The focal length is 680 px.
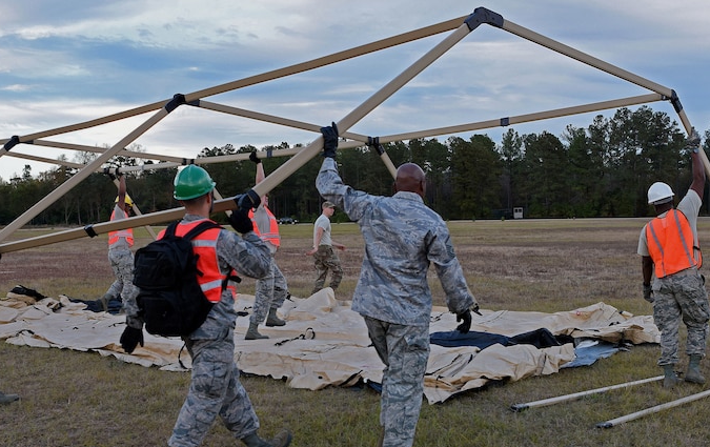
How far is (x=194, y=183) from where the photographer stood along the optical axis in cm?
491

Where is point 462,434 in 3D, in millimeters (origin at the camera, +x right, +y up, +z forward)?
(901, -1789, 5755)

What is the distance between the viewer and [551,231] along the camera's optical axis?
49066 mm

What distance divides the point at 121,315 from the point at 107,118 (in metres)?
4.76

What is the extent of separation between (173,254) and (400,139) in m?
5.69

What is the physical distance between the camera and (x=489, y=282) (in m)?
18.5

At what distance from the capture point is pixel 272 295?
11.1 m

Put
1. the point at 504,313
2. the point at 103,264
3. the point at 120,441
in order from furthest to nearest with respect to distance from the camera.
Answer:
the point at 103,264
the point at 504,313
the point at 120,441

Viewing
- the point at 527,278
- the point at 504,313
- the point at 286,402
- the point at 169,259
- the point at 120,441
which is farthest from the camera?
the point at 527,278

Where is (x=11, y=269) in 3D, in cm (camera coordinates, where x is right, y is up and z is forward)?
(-1333, -180, 2550)

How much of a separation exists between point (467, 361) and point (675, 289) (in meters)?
2.34

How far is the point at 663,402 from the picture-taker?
673cm

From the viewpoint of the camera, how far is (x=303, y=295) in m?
16.2

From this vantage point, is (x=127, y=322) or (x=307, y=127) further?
(x=307, y=127)

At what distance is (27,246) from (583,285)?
14.4 m

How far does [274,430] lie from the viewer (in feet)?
19.6

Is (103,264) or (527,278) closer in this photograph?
(527,278)

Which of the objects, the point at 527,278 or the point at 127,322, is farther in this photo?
the point at 527,278

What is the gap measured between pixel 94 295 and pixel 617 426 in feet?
44.3

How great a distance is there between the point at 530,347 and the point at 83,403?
5003 mm

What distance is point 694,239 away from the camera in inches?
297

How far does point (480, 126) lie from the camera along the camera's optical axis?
28.9 feet

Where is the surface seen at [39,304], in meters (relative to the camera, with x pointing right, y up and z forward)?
(-6.08, -1.56, 12.70)
